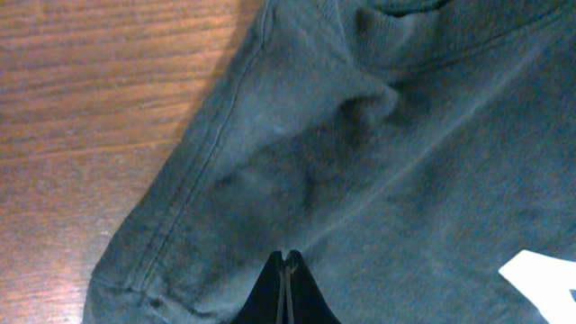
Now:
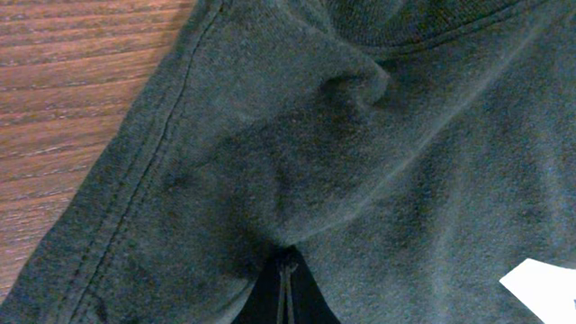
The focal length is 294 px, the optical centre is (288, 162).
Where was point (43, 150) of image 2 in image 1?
[140, 107]
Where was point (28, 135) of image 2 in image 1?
[130, 94]
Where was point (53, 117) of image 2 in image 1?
[148, 81]
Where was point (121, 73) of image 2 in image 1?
[200, 47]
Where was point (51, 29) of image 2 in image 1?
[151, 13]
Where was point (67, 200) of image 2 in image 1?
[154, 146]
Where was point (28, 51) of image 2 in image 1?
[134, 30]
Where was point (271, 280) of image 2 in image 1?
on the gripper
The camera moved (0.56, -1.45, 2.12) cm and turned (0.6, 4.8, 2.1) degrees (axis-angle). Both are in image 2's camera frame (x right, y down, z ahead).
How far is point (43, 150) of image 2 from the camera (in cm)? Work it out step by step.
Match in image 1: (140, 107)
Lens distortion: small
Corrected for the turn = (140, 107) rotated by (-0.6, -4.8, -2.1) degrees = (106, 114)
Shift in x = 106 - 43 = 63 px
Pixels from centre = 106 - 288 = -182 px
Depth = (focal length · move right - pixels from centre · move ahead) / shift = (294 · 0.56 - (-182) · 2.12) / 63 = (164.64 - (-385.84)) / 63 = 550.48 / 63 = 8.7 cm
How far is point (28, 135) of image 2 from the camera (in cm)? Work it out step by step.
Match in image 1: (130, 94)
Lens distortion: small
Corrected for the turn = (130, 94) rotated by (-0.6, -4.8, -2.1) degrees = (95, 100)
Shift in x = 95 - 28 = 67 px
Pixels from centre = 95 - 288 = -193 px
Depth = (focal length · move right - pixels from centre · move ahead) / shift = (294 · 0.56 - (-193) · 2.12) / 67 = (164.64 - (-409.16)) / 67 = 573.8 / 67 = 8.6 cm
